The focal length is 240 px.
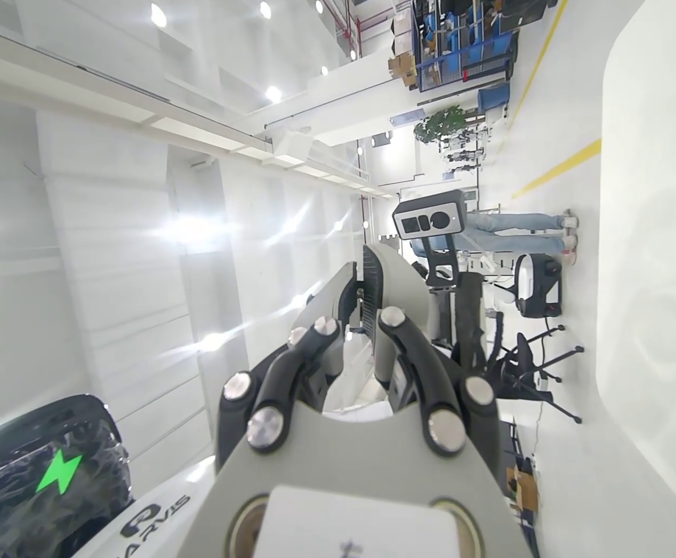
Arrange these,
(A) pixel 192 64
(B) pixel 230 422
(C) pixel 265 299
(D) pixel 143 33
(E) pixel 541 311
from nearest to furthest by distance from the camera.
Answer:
(B) pixel 230 422 → (E) pixel 541 311 → (D) pixel 143 33 → (A) pixel 192 64 → (C) pixel 265 299

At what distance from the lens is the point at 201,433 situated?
4.268 metres

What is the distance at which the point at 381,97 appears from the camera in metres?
4.614

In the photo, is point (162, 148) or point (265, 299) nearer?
point (162, 148)

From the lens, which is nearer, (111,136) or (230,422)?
(230,422)

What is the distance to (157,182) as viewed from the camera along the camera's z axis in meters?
3.642

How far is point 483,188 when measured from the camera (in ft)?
18.564

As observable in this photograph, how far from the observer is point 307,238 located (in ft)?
20.701

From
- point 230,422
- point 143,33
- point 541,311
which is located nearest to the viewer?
point 230,422

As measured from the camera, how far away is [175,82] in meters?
3.699

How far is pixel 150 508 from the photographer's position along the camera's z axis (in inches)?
12.80

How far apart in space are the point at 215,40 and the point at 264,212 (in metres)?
3.060

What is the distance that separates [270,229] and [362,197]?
3806 mm

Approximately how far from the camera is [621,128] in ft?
0.987

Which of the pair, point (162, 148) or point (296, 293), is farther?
point (296, 293)

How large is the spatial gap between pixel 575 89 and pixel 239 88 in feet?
18.084

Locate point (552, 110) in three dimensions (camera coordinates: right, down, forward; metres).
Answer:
(2.238, -1.754, 2.136)

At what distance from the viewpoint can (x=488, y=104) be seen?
3.933 metres

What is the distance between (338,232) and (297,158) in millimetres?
2526

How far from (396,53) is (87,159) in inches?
196.12

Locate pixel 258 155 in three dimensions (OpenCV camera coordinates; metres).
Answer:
(-1.600, -2.557, 4.819)

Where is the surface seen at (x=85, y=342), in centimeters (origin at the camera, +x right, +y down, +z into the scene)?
(-296.8, 71.9, 317.1)

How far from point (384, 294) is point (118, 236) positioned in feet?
14.248
